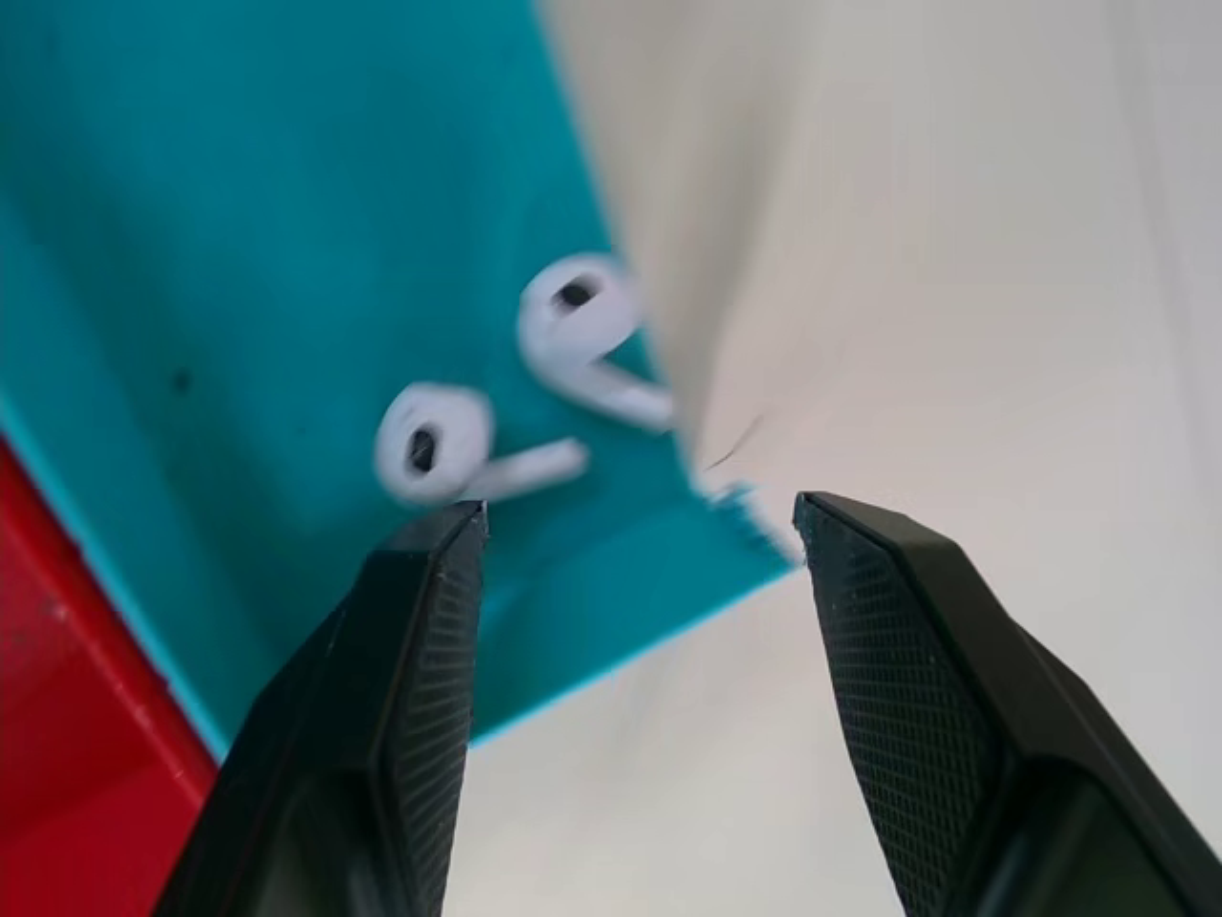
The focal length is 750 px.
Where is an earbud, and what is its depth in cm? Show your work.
Pixel: (579, 314)
Opposite edges: (558, 262), (610, 414)
Span in the image = √((610 - 558)² + (414 - 262)²) = 161 px
Physical span ≈ 2.9 cm
Distance = focal length × physical span / span in the image = 750 × 2.9 / 161 = 13.5 cm
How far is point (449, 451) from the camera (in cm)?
12.8
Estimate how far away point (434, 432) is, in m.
0.13
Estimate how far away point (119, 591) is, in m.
0.10
